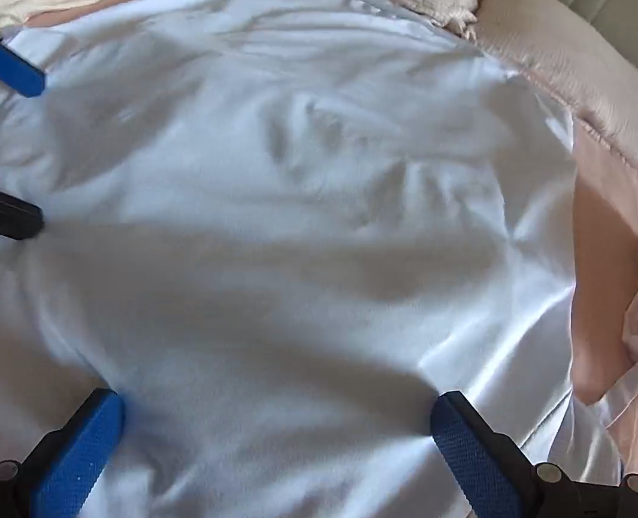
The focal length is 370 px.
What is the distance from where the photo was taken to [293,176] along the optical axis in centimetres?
16.1

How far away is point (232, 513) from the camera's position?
0.288 feet

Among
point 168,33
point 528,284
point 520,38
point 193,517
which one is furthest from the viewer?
point 520,38

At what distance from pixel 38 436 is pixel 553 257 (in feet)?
0.795

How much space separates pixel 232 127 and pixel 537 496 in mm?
183

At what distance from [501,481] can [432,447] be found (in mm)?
48

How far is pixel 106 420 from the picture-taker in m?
0.084

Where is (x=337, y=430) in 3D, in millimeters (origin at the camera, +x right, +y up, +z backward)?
(7, -54, -107)

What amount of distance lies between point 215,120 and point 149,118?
3.4cm

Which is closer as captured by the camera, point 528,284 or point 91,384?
point 91,384

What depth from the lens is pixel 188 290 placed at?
4.82 inches

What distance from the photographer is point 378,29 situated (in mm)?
269

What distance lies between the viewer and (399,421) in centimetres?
11.2

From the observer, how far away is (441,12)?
31.9cm

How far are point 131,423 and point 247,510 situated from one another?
4.4 centimetres

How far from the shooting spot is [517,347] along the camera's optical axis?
14.1cm

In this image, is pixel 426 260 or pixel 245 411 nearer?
pixel 245 411

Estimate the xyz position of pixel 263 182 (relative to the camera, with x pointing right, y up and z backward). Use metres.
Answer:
(-0.023, 0.033, -0.155)

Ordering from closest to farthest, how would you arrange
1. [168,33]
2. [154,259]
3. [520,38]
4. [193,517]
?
[193,517]
[154,259]
[168,33]
[520,38]

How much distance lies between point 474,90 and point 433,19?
0.151m

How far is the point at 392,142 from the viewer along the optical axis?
0.624 ft

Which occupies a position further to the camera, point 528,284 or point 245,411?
point 528,284

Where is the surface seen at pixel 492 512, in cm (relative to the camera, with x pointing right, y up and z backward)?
(4.2, -5.7, -6.4)
